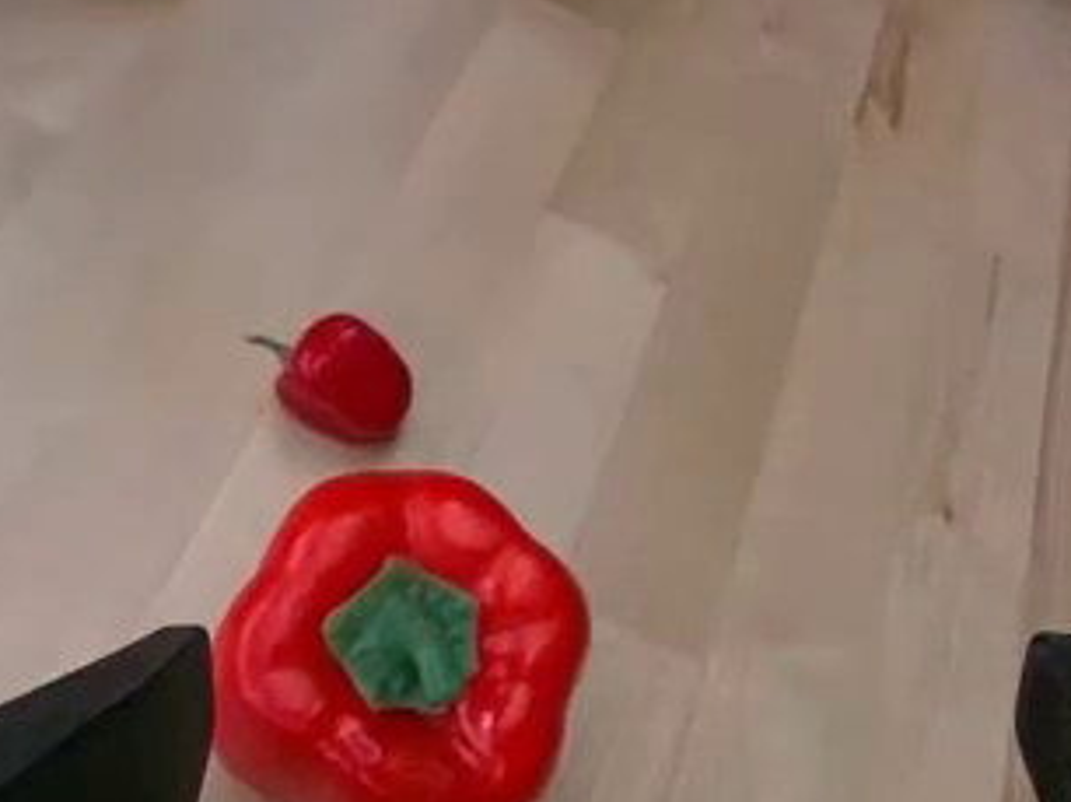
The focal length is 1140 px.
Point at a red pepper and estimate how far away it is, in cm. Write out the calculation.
Pixel: (400, 656)
Opposite edges: (254, 576), (561, 745)
Apparent size = √((561 - 254)² + (745 - 576)²) = 350 px
True size ≈ 6.7 cm
Distance = focal length · true size / apparent size = 1140 · 6.7 / 350 = 21.8 cm
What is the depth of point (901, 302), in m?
0.40
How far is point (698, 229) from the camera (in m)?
0.39
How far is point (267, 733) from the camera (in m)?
0.21
